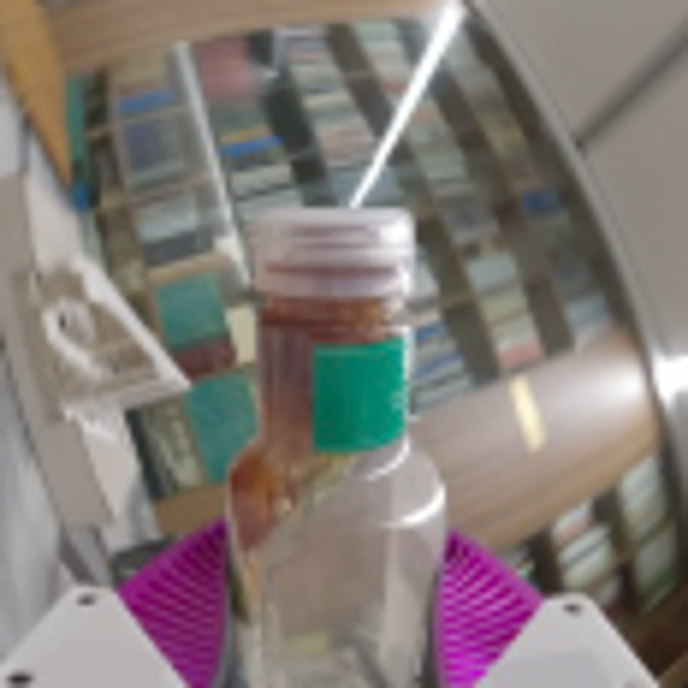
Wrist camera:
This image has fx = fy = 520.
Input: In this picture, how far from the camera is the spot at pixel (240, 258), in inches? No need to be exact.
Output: From where the picture was taken, the spot at pixel (240, 258) is about 90 in away.
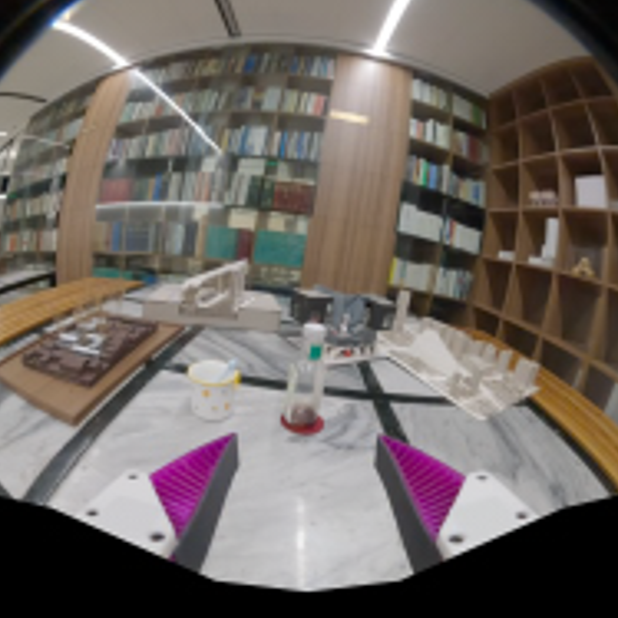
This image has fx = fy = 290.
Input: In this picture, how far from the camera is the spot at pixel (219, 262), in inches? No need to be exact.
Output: From where the picture was taken, the spot at pixel (219, 262) is about 97 in away.
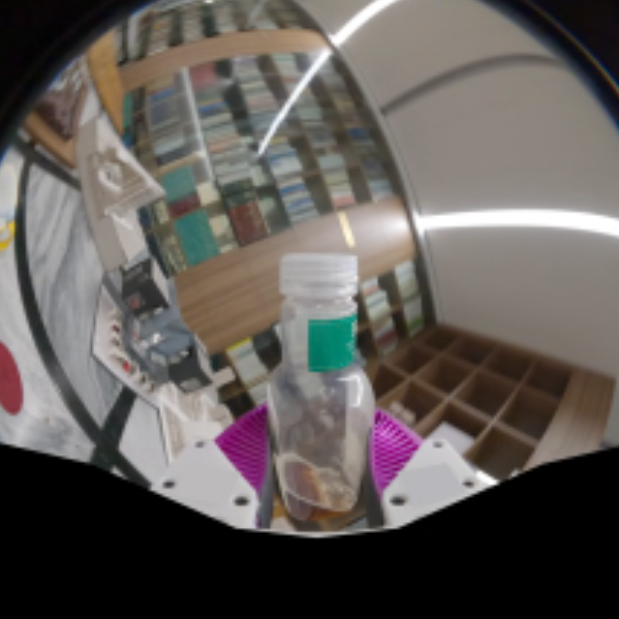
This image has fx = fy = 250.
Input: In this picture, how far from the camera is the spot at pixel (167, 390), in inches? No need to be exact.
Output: From where the picture was taken, the spot at pixel (167, 390) is about 27 in away.
